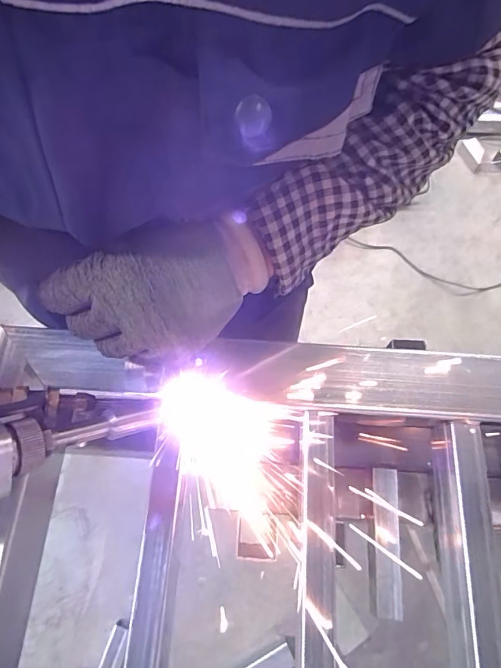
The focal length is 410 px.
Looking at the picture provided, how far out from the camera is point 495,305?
1.398 metres

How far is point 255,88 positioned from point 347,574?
1241 millimetres

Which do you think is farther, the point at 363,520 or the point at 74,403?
the point at 363,520

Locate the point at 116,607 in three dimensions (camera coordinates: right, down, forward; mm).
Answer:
(-342, 702, 1046)

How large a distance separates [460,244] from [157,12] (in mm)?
1537

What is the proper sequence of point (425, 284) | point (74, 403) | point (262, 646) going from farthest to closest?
point (425, 284), point (262, 646), point (74, 403)

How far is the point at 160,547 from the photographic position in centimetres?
25.7

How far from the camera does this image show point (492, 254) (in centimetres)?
142.7

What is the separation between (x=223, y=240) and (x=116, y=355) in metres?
0.102

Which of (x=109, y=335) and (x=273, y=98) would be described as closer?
(x=273, y=98)

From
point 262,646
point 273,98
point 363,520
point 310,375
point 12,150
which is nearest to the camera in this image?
point 273,98

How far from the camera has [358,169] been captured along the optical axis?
280 millimetres

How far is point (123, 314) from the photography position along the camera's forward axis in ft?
0.800

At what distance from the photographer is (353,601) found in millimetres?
1067

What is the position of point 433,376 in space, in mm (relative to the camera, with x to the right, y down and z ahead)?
(133, 31, 297)

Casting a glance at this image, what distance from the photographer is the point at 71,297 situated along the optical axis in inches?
9.47

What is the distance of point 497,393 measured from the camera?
11.24 inches

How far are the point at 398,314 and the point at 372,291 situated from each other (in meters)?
0.114

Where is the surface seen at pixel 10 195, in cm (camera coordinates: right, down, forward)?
(-12.1, -7.0, 20.6)

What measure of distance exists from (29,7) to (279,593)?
121.2 cm

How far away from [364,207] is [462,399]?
149 mm

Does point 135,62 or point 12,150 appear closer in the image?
point 135,62

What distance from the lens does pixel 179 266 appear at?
250mm
